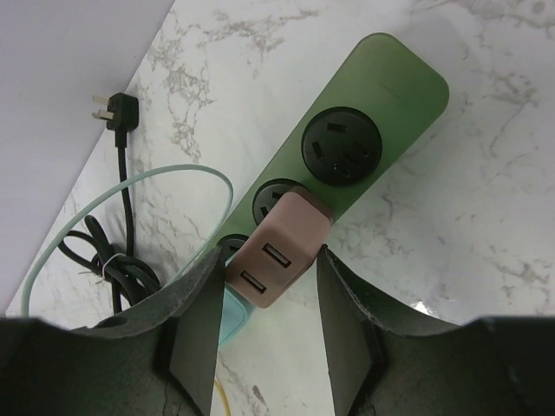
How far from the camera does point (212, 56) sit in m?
0.266

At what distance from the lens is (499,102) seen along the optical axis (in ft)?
0.479

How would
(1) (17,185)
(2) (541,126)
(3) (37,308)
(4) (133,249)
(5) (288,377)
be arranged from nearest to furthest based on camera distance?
(2) (541,126) < (5) (288,377) < (4) (133,249) < (1) (17,185) < (3) (37,308)

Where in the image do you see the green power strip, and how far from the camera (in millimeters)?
[381,96], 138 millimeters

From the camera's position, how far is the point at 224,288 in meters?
0.142

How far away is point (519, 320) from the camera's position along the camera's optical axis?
0.034 metres

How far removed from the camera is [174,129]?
302 mm

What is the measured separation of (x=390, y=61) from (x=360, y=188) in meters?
0.054

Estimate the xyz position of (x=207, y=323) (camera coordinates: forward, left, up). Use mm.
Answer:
(107, 22, -36)

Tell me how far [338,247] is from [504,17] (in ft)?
0.437

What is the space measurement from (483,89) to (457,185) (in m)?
0.043

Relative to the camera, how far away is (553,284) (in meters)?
0.136

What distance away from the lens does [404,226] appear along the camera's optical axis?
0.572 ft

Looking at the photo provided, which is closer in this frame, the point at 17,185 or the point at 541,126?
the point at 541,126

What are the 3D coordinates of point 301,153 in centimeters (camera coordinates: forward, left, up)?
(15.7, -1.2, 2.5)

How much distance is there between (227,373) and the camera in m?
0.267

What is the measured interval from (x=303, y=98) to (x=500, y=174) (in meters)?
0.118

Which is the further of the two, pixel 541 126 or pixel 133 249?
pixel 133 249
